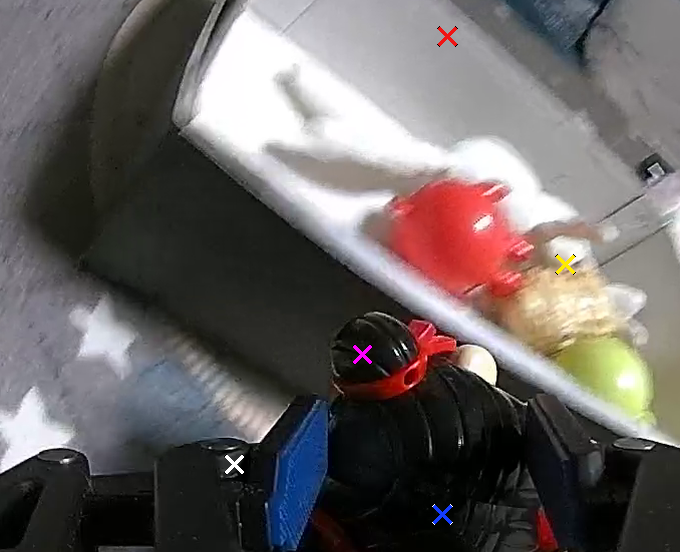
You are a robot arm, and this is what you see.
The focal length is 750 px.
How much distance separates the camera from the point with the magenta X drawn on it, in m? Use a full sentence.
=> The estimated depth of the point with the magenta X drawn on it from the camera is 0.160 meters.
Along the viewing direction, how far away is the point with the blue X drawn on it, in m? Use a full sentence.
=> The distance from the camera to the point with the blue X drawn on it is 0.146 meters.
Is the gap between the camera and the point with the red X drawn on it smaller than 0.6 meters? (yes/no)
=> Yes.
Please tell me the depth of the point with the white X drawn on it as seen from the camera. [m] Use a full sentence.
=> In this image, the depth of the point with the white X drawn on it is roughly 0.107 meters.
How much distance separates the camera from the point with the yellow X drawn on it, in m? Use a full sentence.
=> By my estimate, the point with the yellow X drawn on it is 0.367 meters from the camera.
